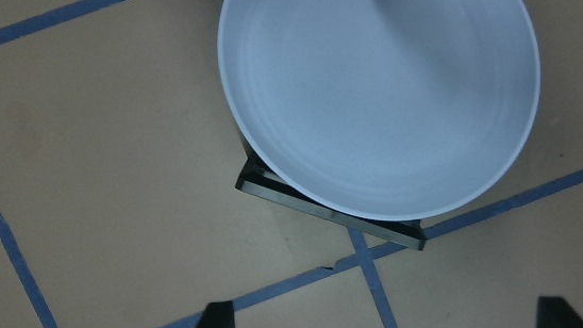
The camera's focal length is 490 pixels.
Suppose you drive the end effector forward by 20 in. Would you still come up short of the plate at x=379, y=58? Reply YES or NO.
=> NO
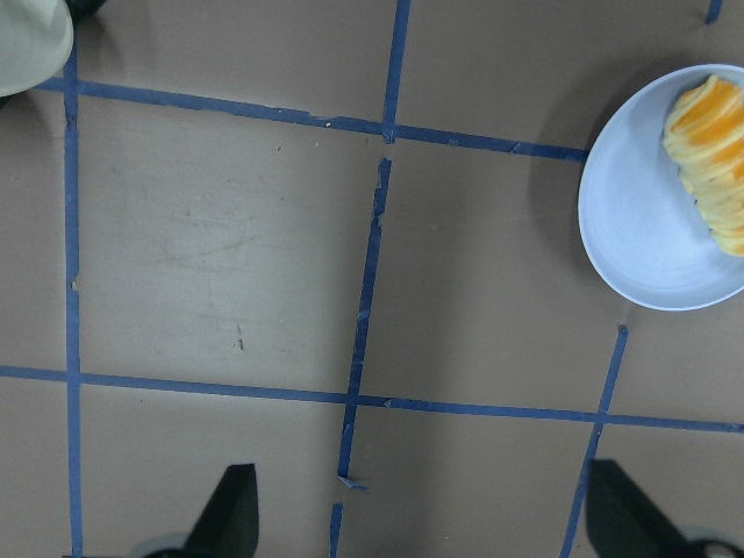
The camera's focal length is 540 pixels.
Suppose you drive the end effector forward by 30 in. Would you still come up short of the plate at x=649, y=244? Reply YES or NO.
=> NO
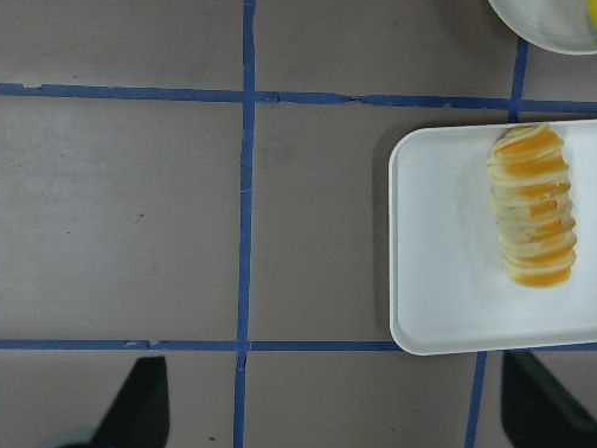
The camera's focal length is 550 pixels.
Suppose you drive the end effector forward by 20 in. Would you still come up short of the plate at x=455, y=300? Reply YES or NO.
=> NO
